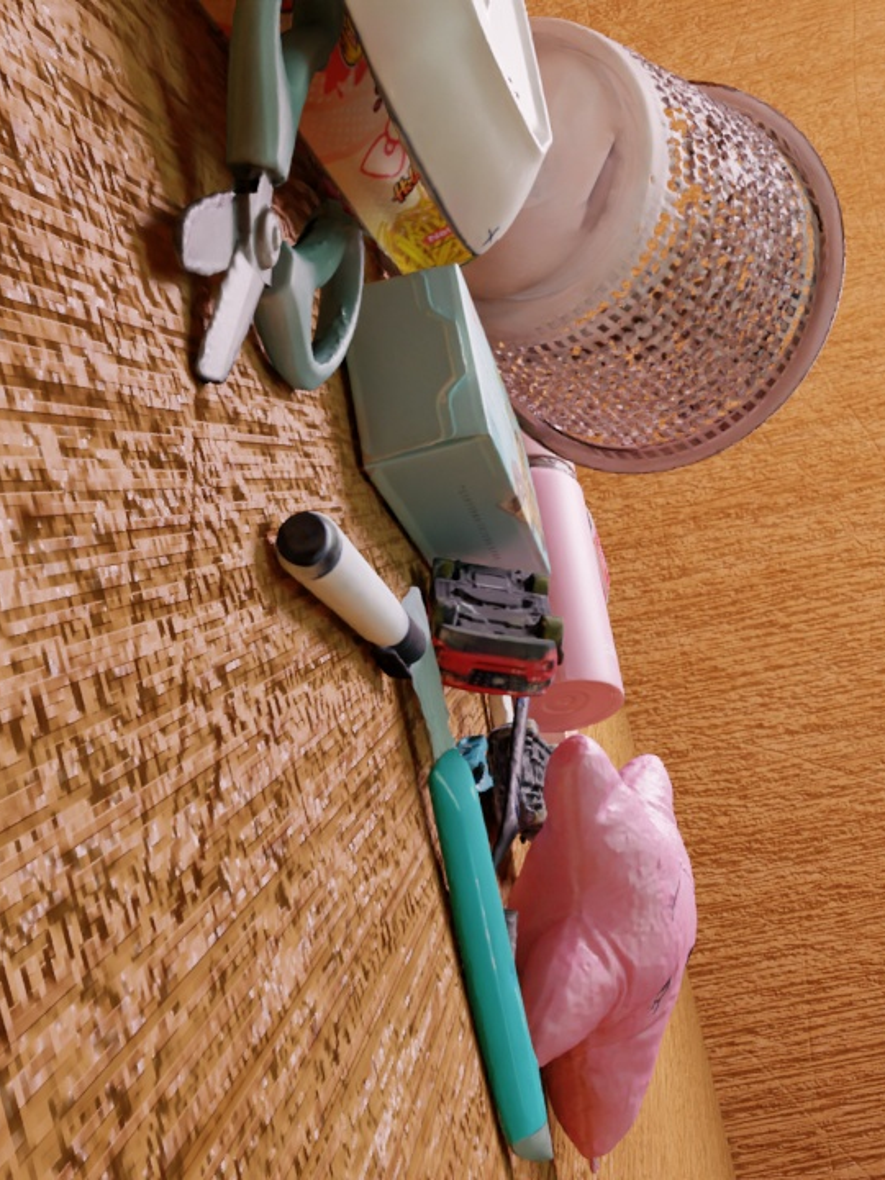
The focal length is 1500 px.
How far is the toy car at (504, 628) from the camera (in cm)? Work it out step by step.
Opposite edges: (496, 568), (496, 694)
True span across the view ≈ 4.9 cm
Span in pixels = 694 − 568 = 126 px
Depth = focal length × true span / span in pixels = 1500 × 4.9 / 126 = 58.3 cm
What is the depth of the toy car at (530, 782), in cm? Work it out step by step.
Opposite edges: (533, 718), (523, 841)
True span across the view ≈ 5.7 cm
Span in pixels = √((533 − 523)² + (841 − 718)²) = 123 px
Depth = focal length × true span / span in pixels = 1500 × 5.7 / 123 = 69.5 cm
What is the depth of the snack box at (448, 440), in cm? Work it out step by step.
Opposite edges: (399, 275), (468, 563)
True span across the view ≈ 12.4 cm
Span in pixels = √((468 − 399)² + (563 − 275)²) = 296 px
Depth = focal length × true span / span in pixels = 1500 × 12.4 / 296 = 62.8 cm
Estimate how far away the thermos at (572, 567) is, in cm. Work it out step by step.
Opposite edges: (550, 451), (558, 738)
True span across the view ≈ 17.1 cm
Span in pixels = √((558 − 550)² + (738 − 451)²) = 287 px
Depth = focal length × true span / span in pixels = 1500 × 17.1 / 287 = 89.4 cm
